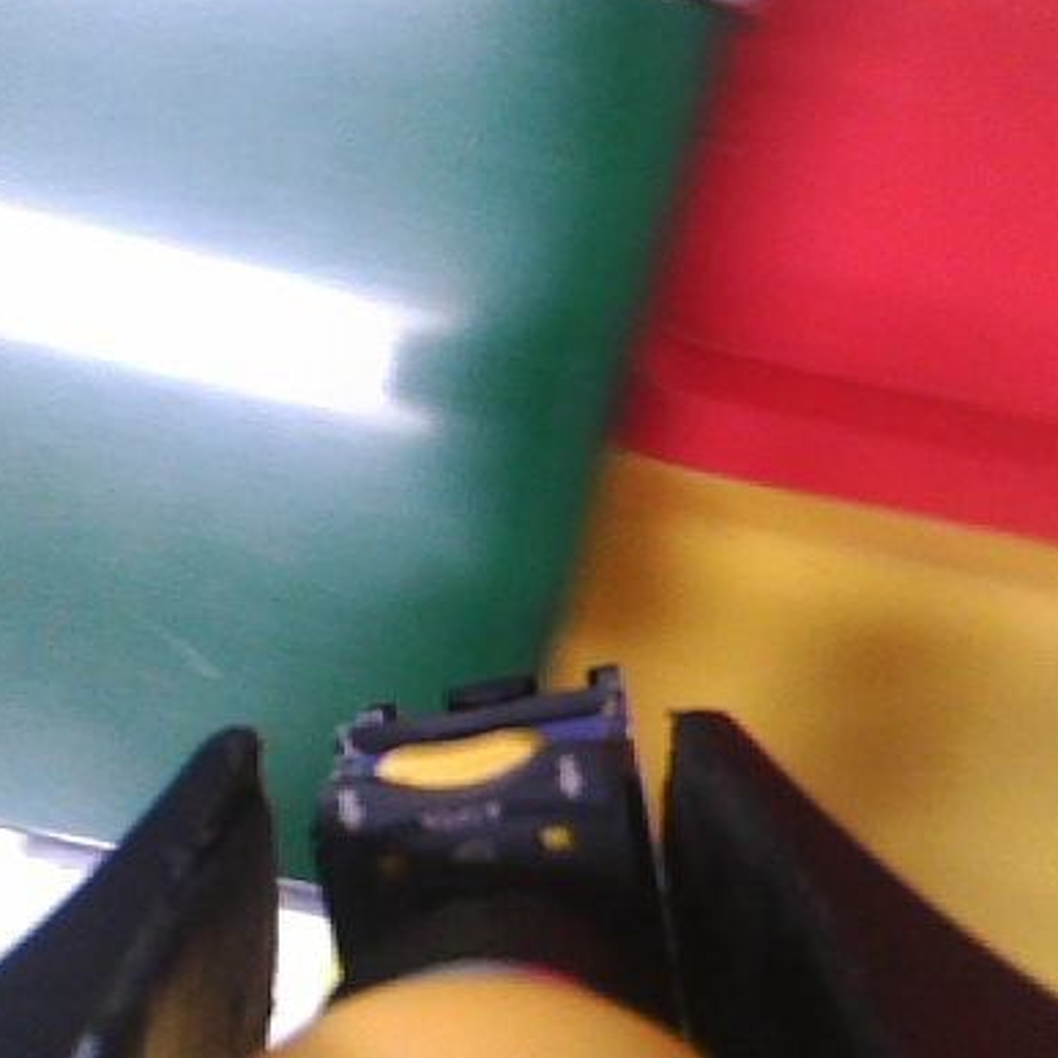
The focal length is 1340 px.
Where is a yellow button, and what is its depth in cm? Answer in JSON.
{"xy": [455, 764], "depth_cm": 11.3}
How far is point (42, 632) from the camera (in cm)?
21.5
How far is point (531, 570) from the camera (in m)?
0.21
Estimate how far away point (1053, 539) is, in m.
0.25
